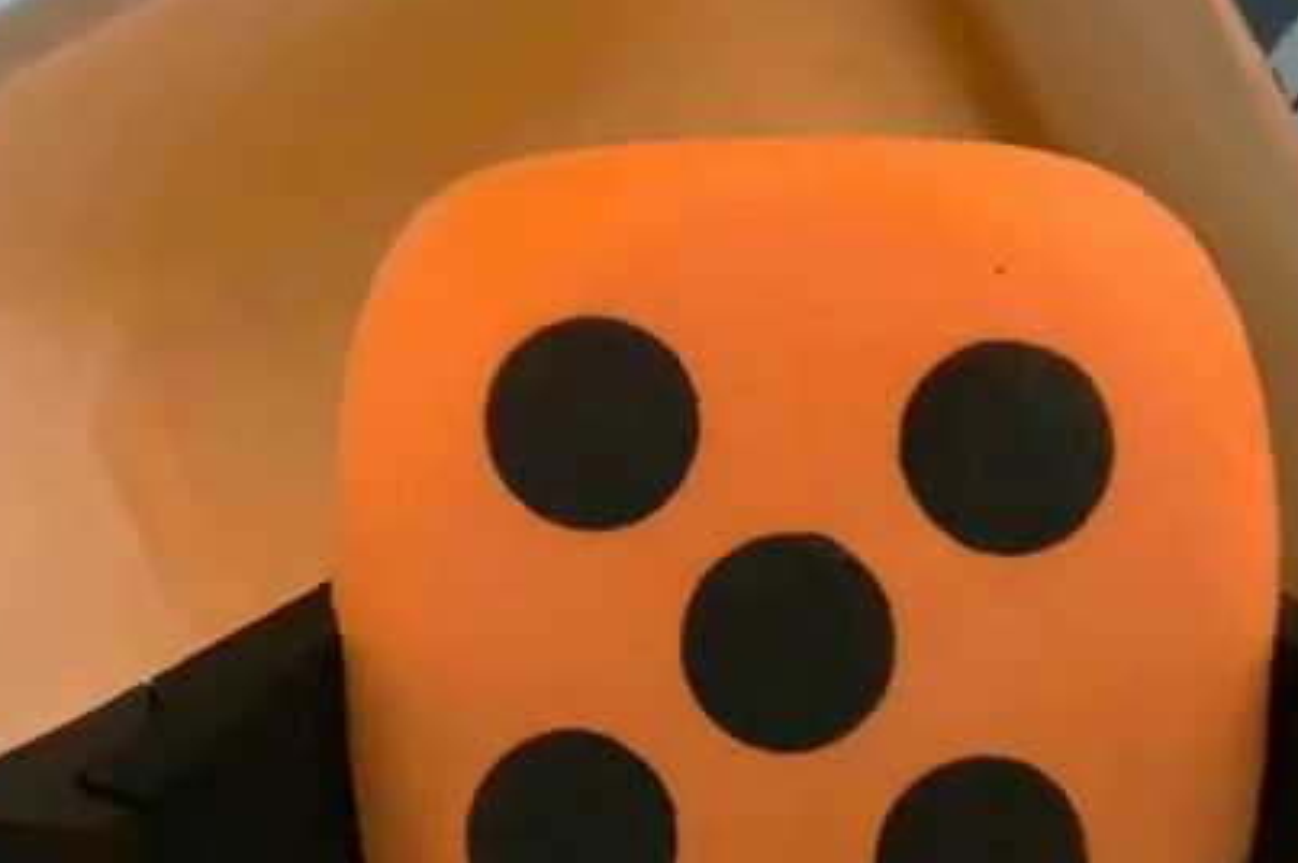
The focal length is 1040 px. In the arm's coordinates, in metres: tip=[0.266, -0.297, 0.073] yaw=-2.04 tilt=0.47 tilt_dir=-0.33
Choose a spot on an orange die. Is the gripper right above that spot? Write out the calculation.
Orange die: at (797, 561)
Going straight down, the gripper lands at: (784, 598)
Error right in the image ≈ 0.000 m
Error up in the image ≈ 0.004 m
Image right, in the arm's axes = (cos(yaw), sin(yaw)) = (cos(-2.04), sin(-2.04)) = (-0.452, -0.892)
Image up, in the arm's axes = (-sin(yaw), cos(yaw)) = (0.892, -0.452)
Move = error right × image right + error up × image up = 0.000 × (-0.452, -0.892) + 0.004 × (0.892, -0.452) = (0.004, -0.002) m
Goal = tip + move = (0.266, -0.297) + (0.004, -0.002) = (0.270, -0.299) m
Length of the move = √(0.004² + (-0.002)²) = 0.004 m
Lined up (within 0.02 m)? 0.004 < 0.02, so yes
